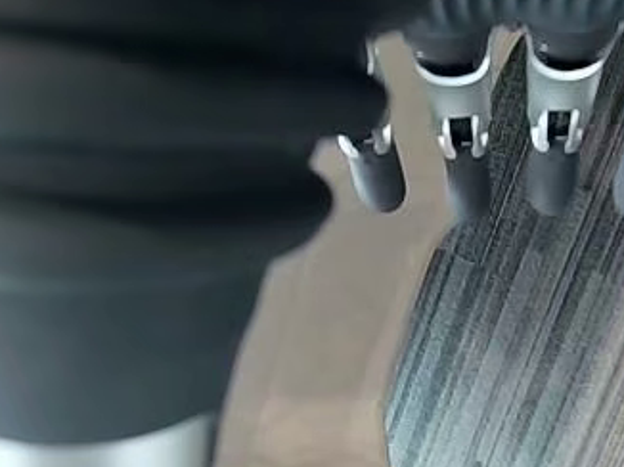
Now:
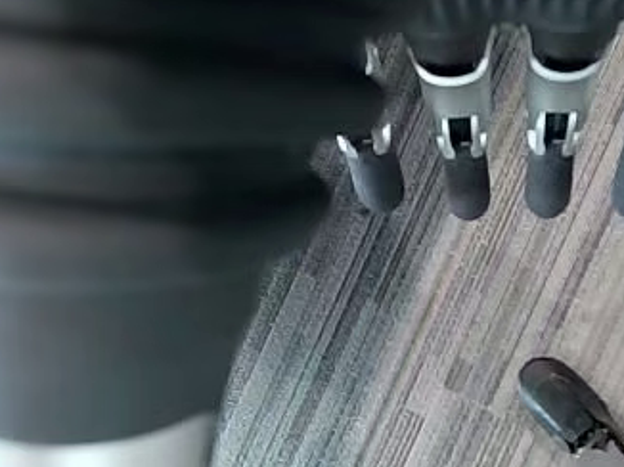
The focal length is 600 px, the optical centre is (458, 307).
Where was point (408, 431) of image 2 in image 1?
out of view
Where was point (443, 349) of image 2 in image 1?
out of view
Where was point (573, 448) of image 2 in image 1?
out of view
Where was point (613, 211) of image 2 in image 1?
out of view
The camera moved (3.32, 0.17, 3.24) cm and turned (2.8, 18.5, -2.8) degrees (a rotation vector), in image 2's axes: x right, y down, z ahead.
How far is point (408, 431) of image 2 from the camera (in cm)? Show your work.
Match in image 1: out of view, so can't triangulate
Estimated depth ≈ 68.4 cm
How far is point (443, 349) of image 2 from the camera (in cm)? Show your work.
Match in image 1: out of view, so can't triangulate
Estimated depth ≈ 68.1 cm
